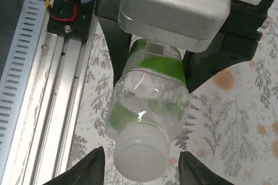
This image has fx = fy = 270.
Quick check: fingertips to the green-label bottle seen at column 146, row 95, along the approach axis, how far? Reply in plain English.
About 4.9cm.
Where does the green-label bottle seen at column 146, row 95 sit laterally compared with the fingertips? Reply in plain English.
Close to 0.3cm to the right.
